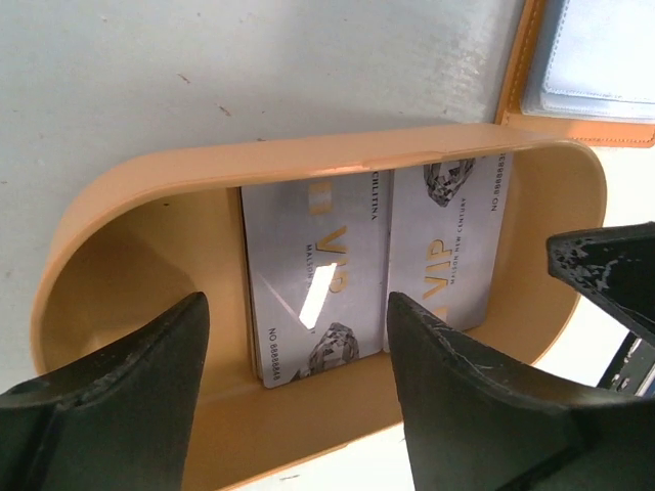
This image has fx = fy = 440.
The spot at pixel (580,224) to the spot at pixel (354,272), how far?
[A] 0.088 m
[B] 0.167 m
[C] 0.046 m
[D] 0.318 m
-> [A] 0.088 m
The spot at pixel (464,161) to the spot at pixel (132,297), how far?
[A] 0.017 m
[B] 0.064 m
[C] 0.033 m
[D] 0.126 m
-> [D] 0.126 m
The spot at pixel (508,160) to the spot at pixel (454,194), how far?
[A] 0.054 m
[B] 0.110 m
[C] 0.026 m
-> [C] 0.026 m
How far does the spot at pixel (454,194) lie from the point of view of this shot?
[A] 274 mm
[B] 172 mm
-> [B] 172 mm
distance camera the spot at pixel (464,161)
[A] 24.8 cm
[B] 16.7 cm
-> [B] 16.7 cm
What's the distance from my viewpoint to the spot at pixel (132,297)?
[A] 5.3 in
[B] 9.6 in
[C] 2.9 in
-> [A] 5.3 in
